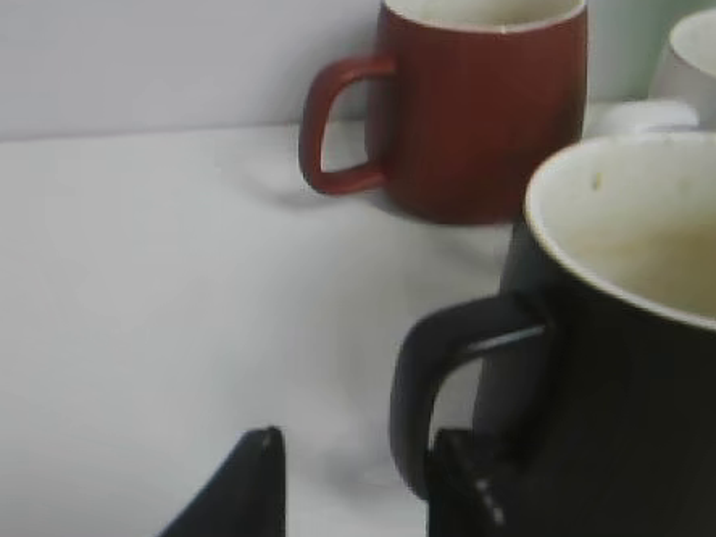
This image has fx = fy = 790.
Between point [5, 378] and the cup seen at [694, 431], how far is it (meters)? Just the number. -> 0.200
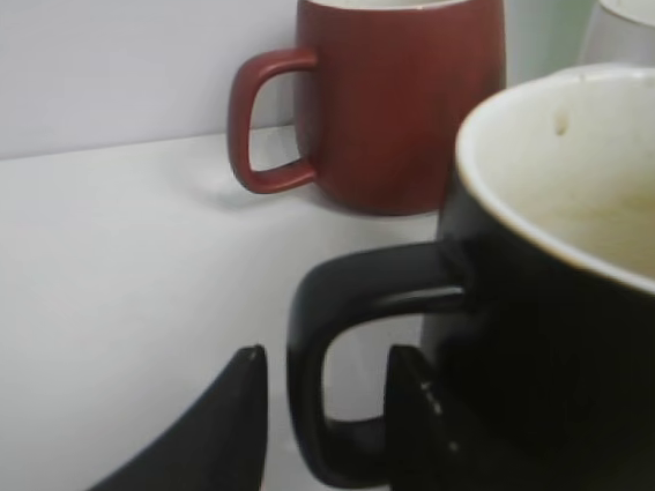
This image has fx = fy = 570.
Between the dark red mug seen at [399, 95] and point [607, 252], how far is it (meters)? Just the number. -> 0.095
